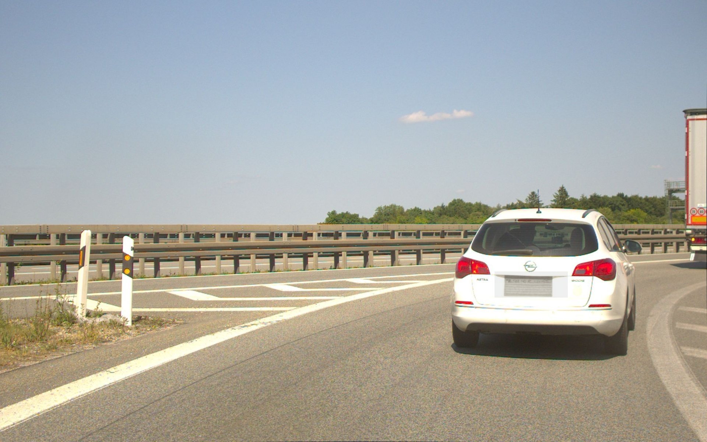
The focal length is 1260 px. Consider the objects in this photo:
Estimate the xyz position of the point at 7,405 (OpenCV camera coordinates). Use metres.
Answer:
(-2.48, 1.36, 9.12)

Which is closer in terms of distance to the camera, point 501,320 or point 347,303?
point 501,320

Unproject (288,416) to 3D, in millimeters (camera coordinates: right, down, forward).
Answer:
(-444, 1403, 8920)

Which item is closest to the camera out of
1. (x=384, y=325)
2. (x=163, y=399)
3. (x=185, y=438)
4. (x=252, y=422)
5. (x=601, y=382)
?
(x=185, y=438)

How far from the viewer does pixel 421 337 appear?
14.3 metres

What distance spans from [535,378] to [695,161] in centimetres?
2178

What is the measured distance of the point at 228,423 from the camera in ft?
28.8

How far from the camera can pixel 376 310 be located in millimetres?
17612

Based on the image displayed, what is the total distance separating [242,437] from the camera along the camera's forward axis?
810 centimetres

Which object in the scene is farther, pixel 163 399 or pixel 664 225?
pixel 664 225

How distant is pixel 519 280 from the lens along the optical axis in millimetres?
11739

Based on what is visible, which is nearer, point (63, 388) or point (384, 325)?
point (63, 388)

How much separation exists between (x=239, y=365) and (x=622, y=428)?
4.03 meters

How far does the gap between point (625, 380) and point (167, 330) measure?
221 inches

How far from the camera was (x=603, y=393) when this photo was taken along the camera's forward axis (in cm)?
1037

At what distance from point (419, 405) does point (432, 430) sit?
107 centimetres

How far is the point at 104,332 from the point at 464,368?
3998mm

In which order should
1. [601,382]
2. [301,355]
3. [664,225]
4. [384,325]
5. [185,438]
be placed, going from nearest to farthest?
1. [185,438]
2. [601,382]
3. [301,355]
4. [384,325]
5. [664,225]

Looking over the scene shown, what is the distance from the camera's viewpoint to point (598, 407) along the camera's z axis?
31.8 feet

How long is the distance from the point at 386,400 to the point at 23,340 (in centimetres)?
449

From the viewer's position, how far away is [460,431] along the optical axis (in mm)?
8642

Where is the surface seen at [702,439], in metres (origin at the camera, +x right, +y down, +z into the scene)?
(2.34, 1.48, 8.40)

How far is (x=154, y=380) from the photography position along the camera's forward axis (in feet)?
34.6
